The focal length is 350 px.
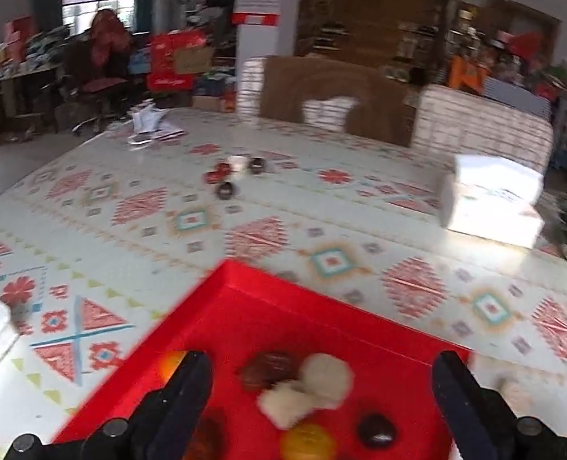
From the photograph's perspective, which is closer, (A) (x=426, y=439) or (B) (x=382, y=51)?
(A) (x=426, y=439)

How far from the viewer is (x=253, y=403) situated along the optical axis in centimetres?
22.9

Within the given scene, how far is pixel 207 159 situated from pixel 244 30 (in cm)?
219.9

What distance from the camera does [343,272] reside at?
1.168 feet

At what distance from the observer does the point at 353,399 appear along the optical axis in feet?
0.766

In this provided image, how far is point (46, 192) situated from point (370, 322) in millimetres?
532

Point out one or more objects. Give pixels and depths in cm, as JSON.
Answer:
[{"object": "red tray", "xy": [234, 299], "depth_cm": 31.3}, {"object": "white tissue box", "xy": [491, 202], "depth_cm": 39.8}]

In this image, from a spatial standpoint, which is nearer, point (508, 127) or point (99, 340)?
point (99, 340)

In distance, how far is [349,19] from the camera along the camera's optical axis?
3.307m

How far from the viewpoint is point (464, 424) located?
0.234 ft

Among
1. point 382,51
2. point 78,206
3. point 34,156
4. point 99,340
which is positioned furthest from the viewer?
point 382,51

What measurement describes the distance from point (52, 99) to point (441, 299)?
3725mm

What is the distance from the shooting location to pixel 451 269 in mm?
366

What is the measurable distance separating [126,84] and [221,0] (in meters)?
1.204

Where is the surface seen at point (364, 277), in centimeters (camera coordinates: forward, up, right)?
(35.0, -4.8, 8.3)

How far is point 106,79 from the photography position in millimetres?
2832

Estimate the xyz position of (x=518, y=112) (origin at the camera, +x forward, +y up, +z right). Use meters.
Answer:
(0.757, 0.336, 0.617)

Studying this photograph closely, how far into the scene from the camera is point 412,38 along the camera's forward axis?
2.949 metres
